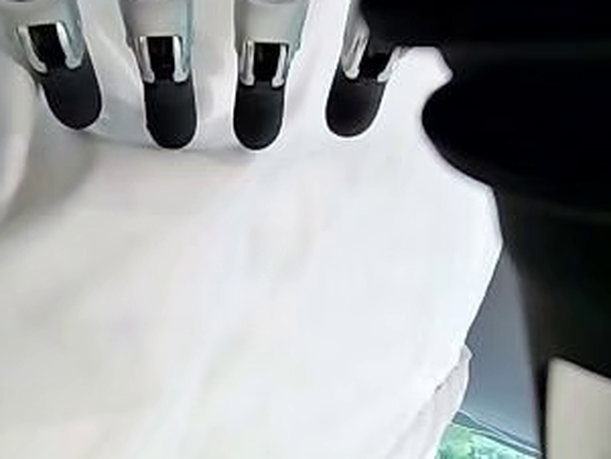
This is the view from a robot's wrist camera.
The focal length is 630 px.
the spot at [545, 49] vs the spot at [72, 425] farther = spot at [72, 425]
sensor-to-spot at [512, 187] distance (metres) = 0.064
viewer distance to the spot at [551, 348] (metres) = 0.073
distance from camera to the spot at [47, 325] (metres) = 0.209
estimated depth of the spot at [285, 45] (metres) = 0.167
